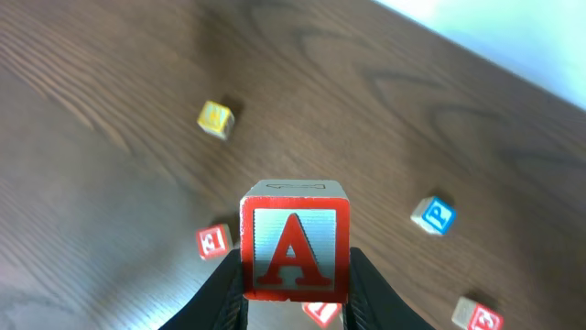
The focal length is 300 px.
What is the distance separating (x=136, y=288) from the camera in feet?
1.113

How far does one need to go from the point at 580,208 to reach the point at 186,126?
0.489 m

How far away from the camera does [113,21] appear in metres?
0.404

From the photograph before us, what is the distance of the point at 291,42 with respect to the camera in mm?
397

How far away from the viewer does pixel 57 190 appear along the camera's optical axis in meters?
0.361

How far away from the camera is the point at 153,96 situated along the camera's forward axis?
0.383 meters

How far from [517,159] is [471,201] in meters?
0.083

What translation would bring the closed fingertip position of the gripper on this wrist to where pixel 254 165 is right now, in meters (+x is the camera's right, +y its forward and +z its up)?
(-0.044, 0.271, 0.033)

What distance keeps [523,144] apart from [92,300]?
0.551 metres

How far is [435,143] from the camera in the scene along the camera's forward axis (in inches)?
14.53

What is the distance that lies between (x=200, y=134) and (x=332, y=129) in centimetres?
16.7

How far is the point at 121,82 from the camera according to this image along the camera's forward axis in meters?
0.387

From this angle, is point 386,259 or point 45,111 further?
point 45,111

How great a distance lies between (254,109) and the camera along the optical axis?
0.379m

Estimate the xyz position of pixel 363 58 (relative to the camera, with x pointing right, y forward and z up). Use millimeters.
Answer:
(96, 392, 139)

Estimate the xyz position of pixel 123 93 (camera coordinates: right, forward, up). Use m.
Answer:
(-0.218, 0.384, 0.092)

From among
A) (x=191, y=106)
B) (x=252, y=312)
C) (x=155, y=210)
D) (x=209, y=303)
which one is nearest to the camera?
(x=209, y=303)

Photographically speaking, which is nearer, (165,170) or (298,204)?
(298,204)

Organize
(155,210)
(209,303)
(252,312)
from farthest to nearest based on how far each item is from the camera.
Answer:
(155,210), (252,312), (209,303)

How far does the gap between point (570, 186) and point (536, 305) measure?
0.149m

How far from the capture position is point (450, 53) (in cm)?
39.3

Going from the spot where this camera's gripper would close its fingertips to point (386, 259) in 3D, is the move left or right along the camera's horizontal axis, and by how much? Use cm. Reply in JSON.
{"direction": "right", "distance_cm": 11.2}

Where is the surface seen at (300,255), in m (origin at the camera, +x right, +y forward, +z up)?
(0.003, 0.079, -0.024)

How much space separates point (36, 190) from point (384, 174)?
1.400ft

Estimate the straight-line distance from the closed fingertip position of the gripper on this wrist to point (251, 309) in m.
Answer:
0.276

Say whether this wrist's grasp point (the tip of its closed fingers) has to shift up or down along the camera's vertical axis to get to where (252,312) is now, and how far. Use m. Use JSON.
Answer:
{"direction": "down", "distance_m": 0.133}

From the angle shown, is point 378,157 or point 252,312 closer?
point 252,312
